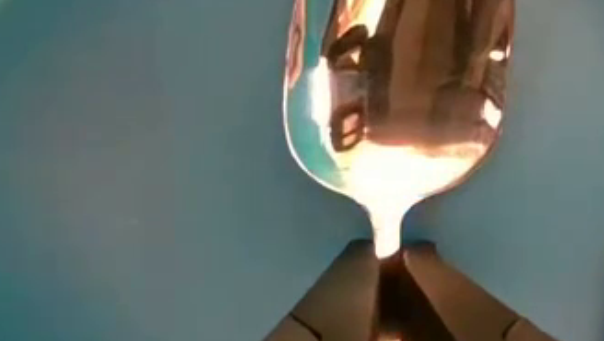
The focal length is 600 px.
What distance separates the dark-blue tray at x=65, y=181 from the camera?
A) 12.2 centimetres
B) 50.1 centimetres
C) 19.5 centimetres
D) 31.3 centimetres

A)

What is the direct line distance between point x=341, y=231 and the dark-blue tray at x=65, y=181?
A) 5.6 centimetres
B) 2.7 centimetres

A)

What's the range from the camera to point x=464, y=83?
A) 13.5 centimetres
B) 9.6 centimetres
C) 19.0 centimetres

B)

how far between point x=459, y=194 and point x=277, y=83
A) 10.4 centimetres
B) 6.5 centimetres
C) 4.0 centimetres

C)

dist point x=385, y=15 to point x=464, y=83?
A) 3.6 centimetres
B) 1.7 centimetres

B)

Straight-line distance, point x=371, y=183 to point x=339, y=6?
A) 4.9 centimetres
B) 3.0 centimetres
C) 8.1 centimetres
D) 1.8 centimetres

B)

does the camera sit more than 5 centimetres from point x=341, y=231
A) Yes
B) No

A)

